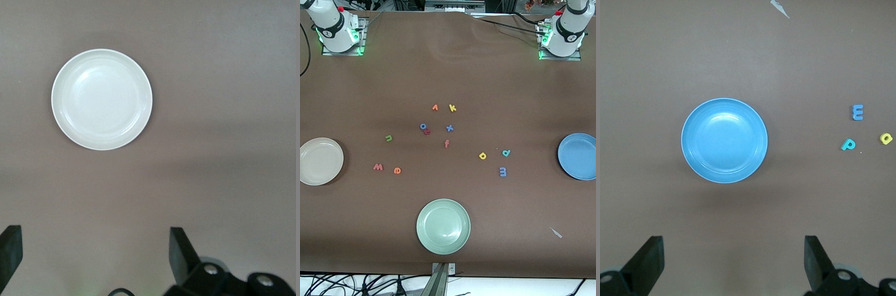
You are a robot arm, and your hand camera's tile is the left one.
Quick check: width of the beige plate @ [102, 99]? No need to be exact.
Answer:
8 inches
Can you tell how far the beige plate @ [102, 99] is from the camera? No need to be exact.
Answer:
20 inches
